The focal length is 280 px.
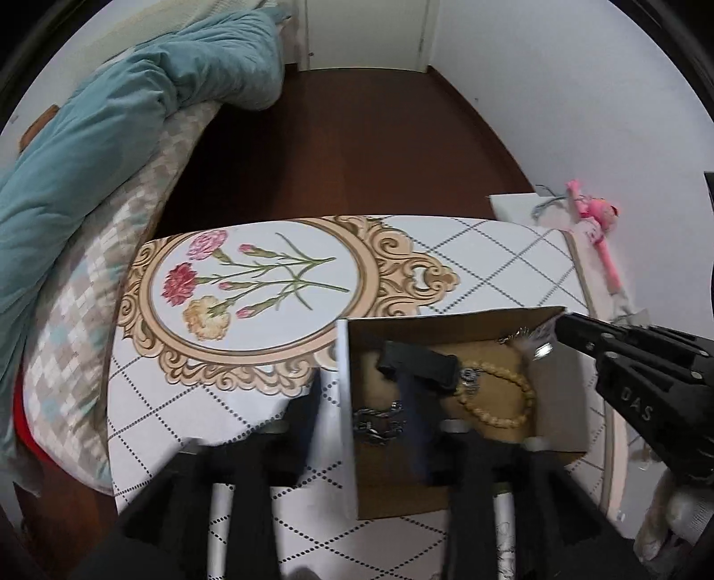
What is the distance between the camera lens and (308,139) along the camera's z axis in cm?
99.6

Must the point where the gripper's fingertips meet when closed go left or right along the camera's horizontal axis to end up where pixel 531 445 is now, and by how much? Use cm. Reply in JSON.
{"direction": "right", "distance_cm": 5.6}

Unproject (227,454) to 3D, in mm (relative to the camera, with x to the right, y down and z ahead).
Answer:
(-41, 47, 69)

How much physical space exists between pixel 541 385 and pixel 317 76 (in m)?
1.991

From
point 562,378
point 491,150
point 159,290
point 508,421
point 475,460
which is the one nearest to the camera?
point 475,460

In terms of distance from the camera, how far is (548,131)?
667 millimetres

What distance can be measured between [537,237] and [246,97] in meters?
0.783

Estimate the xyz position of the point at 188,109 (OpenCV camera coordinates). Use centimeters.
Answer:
(-37.7, -43.0, 40.2)

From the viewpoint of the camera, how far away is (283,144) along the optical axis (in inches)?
38.55

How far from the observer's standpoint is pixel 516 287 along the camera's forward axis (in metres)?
0.256

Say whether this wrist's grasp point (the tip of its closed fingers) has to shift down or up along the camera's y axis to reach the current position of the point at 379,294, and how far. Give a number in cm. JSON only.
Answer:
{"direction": "up", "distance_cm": 4.3}

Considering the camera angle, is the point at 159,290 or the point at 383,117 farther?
the point at 383,117

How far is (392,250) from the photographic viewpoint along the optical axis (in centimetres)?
26.4

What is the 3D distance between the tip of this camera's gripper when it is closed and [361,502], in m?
0.092

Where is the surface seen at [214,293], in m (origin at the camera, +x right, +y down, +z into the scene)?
(-0.138, -0.010, 0.237)

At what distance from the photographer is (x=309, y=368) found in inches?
8.53

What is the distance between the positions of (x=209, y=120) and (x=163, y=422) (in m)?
0.645

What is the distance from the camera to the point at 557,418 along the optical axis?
16.9 centimetres

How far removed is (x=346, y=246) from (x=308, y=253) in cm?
3.7

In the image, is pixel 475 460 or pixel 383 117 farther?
pixel 383 117

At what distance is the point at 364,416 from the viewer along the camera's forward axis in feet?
0.650

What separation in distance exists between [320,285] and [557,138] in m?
0.997

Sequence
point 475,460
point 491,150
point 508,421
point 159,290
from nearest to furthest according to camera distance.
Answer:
point 475,460 < point 508,421 < point 159,290 < point 491,150

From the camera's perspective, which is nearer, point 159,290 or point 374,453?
point 374,453

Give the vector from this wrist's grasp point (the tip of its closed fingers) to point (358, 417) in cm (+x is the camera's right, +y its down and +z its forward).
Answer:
(-0.1, 5.2, 6.5)

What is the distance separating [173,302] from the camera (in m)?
0.231

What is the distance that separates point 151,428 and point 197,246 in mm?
194
